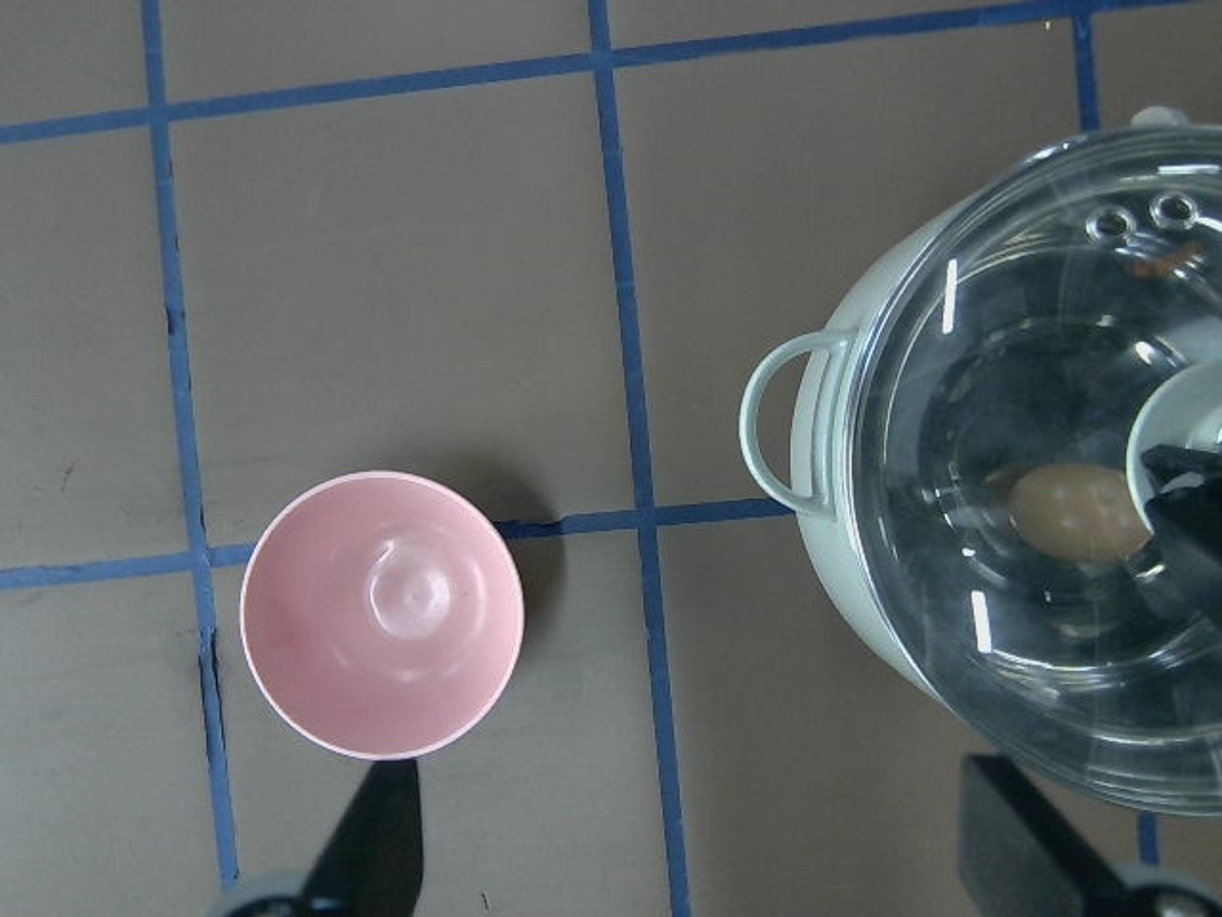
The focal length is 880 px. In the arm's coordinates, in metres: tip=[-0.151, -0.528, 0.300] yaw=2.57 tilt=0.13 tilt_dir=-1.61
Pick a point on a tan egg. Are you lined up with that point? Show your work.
Tan egg: pixel (1072, 511)
Where the gripper would land: (677, 573)
Error right in the image ≈ 0.165 m
Error up in the image ≈ 0.036 m
Image right, in the arm's axes = (cos(yaw), sin(yaw)) = (cos(2.57), sin(2.57)) = (-0.841, 0.541)
Image up, in the arm's axes = (-sin(yaw), cos(yaw)) = (-0.541, -0.841)
Move = error right * image right + error up * image up = 0.165 * (-0.841, 0.541) + 0.036 * (-0.541, -0.841) = (-0.158, 0.059) m
Target = tip + move = (-0.151, -0.528) + (-0.158, 0.059) = (-0.309, -0.469) m
Distance to move = sqrt((-0.158)^2 + 0.059^2) = 0.169 m
Lined up (within 0.02 m)? 0.169 >= 0.02, so no
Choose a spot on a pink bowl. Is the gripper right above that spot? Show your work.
Pink bowl: pixel (379, 587)
Where the gripper would land: (677, 573)
Error right in the image ≈ -0.155 m
Error up in the image ≈ -0.007 m
Image right, in the arm's axes = (cos(yaw), sin(yaw)) = (cos(2.57), sin(2.57)) = (-0.841, 0.541)
Image up, in the arm's axes = (-sin(yaw), cos(yaw)) = (-0.541, -0.841)
Move = error right * image right + error up * image up = -0.155 * (-0.841, 0.541) + (-0.007) * (-0.541, -0.841) = (0.134, -0.078) m
Target = tip + move = (-0.151, -0.528) + (0.134, -0.078) = (-0.017, -0.606) m
Distance to move = sqrt(0.134^2 + (-0.078)^2) = 0.155 m
Lined up (within 0.02 m)? 0.155 >= 0.02, so no
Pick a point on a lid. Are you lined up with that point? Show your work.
Lid: pixel (1093, 314)
Where the gripper would land: (677, 573)
Error right in the image ≈ 0.180 m
Error up in the image ≈ 0.121 m
Image right, in the arm's axes = (cos(yaw), sin(yaw)) = (cos(2.57), sin(2.57)) = (-0.841, 0.541)
Image up, in the arm's axes = (-sin(yaw), cos(yaw)) = (-0.541, -0.841)
Move = error right * image right + error up * image up = 0.180 * (-0.841, 0.541) + 0.121 * (-0.541, -0.841) = (-0.217, -0.004) m
Target = tip + move = (-0.151, -0.528) + (-0.217, -0.004) = (-0.368, -0.532) m
Distance to move = sqrt((-0.217)^2 + (-0.004)^2) = 0.217 m
Lined up (within 0.02 m)? 0.217 >= 0.02, so no
